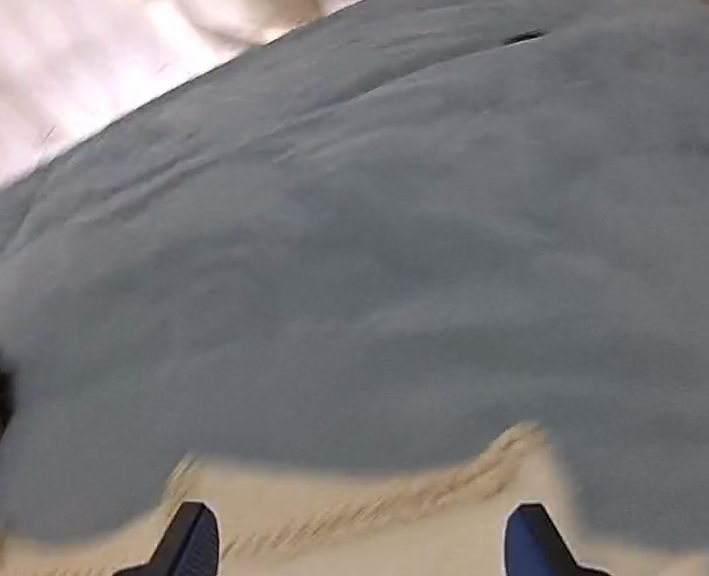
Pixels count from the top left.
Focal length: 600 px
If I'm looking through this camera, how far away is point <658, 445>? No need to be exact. 234 mm
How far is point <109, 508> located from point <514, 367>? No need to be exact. 250 mm
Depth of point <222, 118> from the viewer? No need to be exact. 737 mm
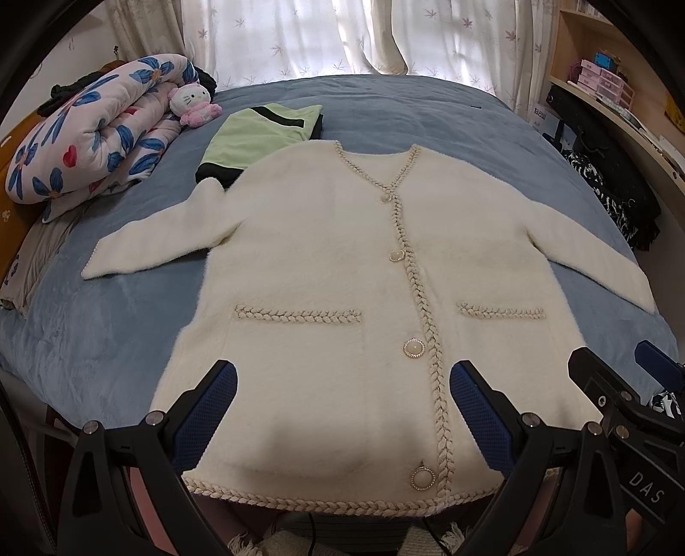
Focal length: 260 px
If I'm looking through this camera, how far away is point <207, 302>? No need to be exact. 311 mm
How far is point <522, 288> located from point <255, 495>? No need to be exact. 405 mm
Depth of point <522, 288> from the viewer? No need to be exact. 309 mm
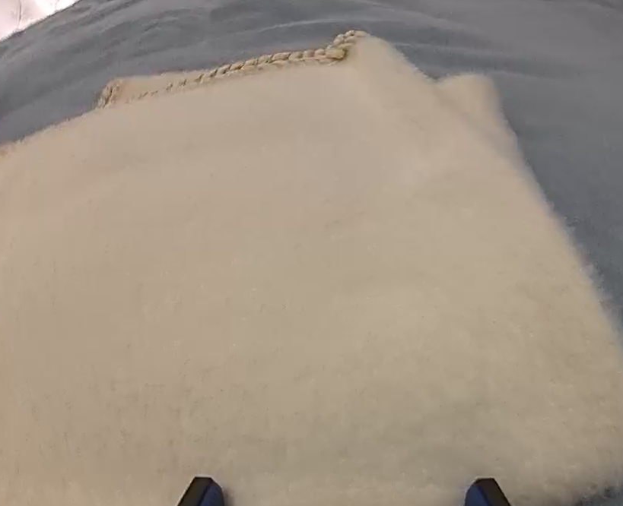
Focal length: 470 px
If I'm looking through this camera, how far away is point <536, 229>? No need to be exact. 141 mm
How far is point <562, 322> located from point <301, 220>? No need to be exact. 96 mm
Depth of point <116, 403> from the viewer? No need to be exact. 124 mm
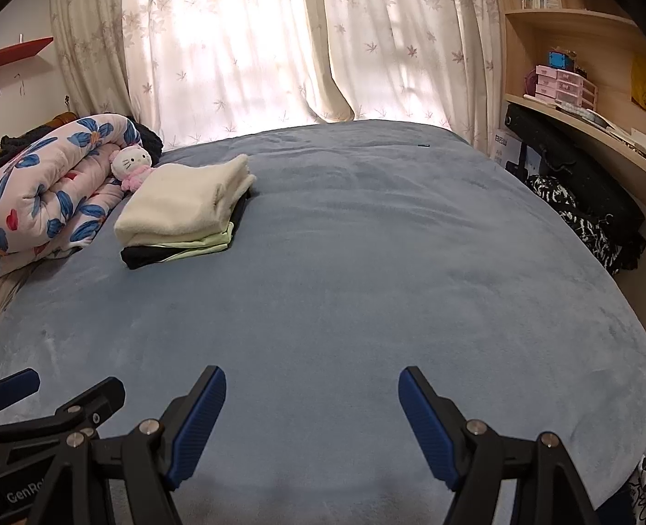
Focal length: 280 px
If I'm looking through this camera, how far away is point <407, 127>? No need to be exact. 1102 mm
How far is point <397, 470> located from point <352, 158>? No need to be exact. 812 mm
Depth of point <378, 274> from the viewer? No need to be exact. 427 mm
